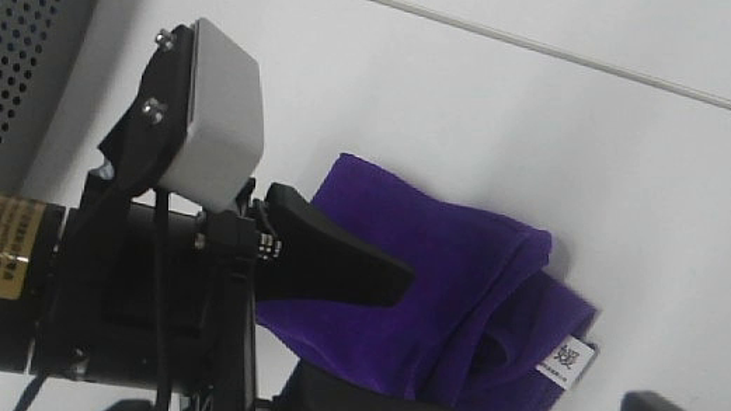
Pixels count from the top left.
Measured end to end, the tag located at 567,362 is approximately 25 millimeters.
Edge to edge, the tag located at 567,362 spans 18 millimeters.
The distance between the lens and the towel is 366 millimeters.
